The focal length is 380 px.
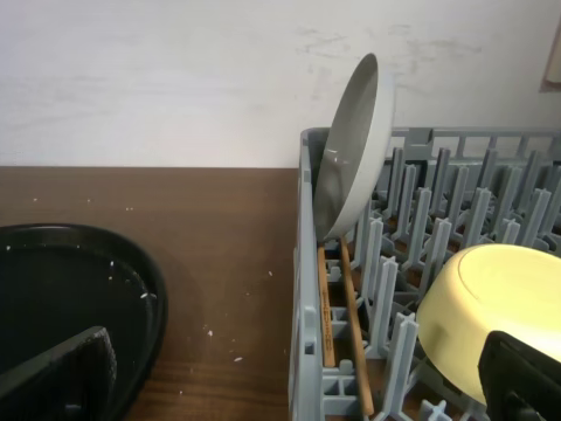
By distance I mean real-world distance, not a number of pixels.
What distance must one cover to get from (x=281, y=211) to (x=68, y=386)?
43.1 cm

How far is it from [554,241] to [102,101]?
0.644 meters

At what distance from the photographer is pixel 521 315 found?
0.198 meters

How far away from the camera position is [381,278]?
0.814 feet

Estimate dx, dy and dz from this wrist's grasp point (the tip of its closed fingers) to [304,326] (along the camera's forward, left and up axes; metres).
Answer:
(0.075, -0.008, -0.018)

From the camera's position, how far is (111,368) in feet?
0.322

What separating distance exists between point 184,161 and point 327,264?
0.364 meters

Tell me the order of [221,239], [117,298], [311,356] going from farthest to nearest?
[221,239]
[117,298]
[311,356]

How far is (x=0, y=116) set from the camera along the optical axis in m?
0.625

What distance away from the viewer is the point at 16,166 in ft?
2.203

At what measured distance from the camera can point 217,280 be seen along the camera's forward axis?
0.386 m

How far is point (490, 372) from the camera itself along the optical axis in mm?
89

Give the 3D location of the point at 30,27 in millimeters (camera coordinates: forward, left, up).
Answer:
(551, 359, 264)

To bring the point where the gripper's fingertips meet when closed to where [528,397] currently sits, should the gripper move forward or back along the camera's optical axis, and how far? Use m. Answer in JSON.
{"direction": "back", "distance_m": 0.020}

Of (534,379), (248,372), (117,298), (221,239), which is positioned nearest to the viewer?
(534,379)

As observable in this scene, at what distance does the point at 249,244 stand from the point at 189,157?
0.850 feet

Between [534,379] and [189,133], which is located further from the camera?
[189,133]

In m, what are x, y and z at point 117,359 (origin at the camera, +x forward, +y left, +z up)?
(0.299, 0.127, -0.117)

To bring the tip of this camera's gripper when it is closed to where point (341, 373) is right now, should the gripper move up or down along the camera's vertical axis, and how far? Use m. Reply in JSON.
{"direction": "down", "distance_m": 0.077}

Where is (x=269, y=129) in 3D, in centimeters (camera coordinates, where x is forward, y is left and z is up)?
(59.8, 1.7, 12.8)

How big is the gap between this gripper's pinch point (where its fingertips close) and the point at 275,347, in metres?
0.227

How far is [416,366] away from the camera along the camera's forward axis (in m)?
0.252

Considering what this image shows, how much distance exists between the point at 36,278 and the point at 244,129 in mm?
347

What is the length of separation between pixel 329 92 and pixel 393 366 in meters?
0.439

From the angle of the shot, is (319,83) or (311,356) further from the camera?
(319,83)

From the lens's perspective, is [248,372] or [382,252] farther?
[382,252]

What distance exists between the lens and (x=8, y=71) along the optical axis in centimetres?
58.6
